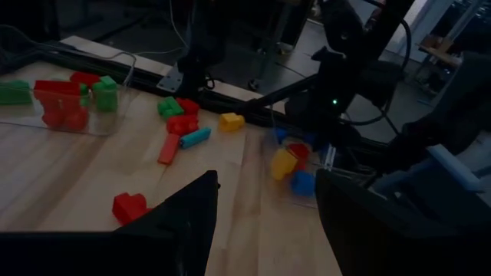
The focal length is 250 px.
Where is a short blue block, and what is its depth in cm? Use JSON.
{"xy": [192, 139], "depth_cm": 50.6}
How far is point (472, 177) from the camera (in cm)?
89.0
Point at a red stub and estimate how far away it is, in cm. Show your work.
Location: (188, 104)
Edge pixels: (177, 101), (197, 111)
Span in pixels = √((197 - 177)² + (111 - 101)²) = 22 px
True span ≈ 5.2 cm
Depth = focal length · true span / span in pixels = 250 · 5.2 / 22 = 59.1 cm
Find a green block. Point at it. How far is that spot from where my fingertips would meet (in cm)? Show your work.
Where the fingertips would meet: pixel (270, 183), depth ≈ 11.0 cm
Green block: pixel (14, 89), depth ≈ 44.8 cm
Ahead = object depth - fingertip depth = 44.8 - 11.0 = 33.8 cm
Right of the fingertips ≈ -43.5 cm
Down from the fingertips ≈ -11.2 cm
Distance = √(ahead² + right² + down²) = √(33.8² + (-43.5)² + (-11.2)²) = 56.2 cm
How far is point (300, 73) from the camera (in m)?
3.495
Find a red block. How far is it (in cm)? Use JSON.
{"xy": [171, 144], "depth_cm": 48.4}
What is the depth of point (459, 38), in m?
3.973
